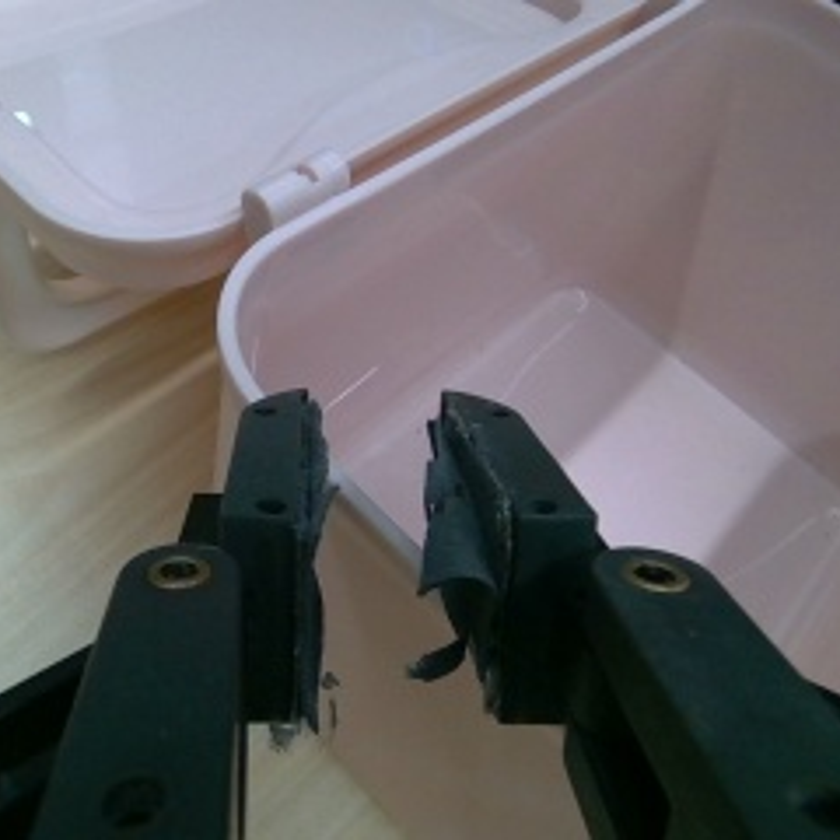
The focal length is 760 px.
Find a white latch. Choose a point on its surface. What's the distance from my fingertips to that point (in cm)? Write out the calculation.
Where the fingertips would meet: at (375, 470), depth ≈ 11.4 cm
White latch: at (281, 197), depth ≈ 13.2 cm
Forward = object depth − fingertip depth = 13.2 − 11.4 = 1.8 cm
Right of the fingertips ≈ -1.5 cm
Down from the fingertips ≈ -4.6 cm
Straight-line distance = √(forward² + right² + down²) = √(1.8² + (-1.5)² + (-4.6)²) = 5.2 cm
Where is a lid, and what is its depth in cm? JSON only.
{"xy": [124, 110], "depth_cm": 19.3}
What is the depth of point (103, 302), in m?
0.245
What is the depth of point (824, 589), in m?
0.257
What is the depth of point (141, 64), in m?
0.208
